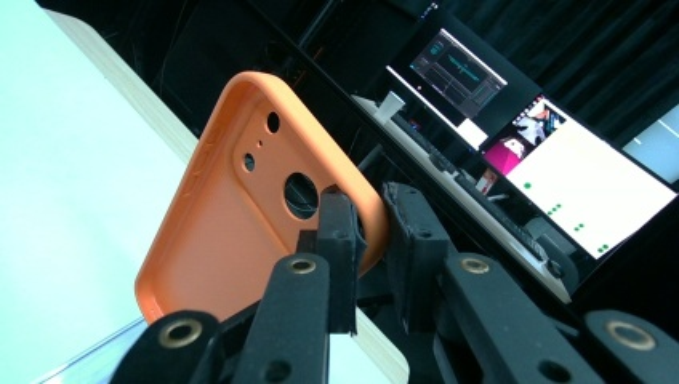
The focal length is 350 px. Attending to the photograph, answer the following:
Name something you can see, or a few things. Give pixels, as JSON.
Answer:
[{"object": "case", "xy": [239, 232]}]

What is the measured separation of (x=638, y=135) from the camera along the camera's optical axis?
65.36 inches

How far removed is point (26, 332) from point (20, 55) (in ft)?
1.179

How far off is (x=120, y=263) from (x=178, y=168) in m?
0.174

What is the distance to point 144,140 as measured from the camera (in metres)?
0.449

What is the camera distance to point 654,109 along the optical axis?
1.630m

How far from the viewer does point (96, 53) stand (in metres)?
0.561

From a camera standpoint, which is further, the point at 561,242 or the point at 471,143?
the point at 561,242

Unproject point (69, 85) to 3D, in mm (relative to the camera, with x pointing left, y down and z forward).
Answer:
(336, -132, 430)

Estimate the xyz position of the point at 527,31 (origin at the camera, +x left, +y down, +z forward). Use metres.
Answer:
(-0.957, -0.812, 1.750)

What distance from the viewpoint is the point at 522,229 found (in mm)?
1532

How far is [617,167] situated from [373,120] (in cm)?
95.0

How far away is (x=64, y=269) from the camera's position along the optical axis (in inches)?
10.62

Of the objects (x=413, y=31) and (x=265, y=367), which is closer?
(x=265, y=367)

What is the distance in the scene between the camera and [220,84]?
160.2 centimetres

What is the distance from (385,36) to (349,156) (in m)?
0.618

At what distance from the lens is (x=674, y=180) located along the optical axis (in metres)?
1.658

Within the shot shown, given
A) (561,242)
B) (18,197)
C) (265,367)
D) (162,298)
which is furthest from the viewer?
(561,242)
